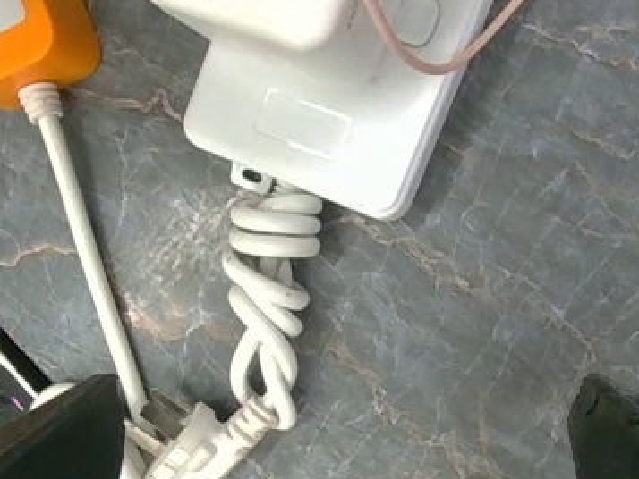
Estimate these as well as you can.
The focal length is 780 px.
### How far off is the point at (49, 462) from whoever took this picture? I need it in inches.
4.4 inches

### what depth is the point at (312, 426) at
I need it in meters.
0.283 meters

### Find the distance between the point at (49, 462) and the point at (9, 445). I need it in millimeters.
8 millimeters

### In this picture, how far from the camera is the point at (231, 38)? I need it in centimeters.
21.3 centimeters

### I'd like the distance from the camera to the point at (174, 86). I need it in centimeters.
29.2 centimeters

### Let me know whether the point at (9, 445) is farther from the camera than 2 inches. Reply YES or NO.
YES

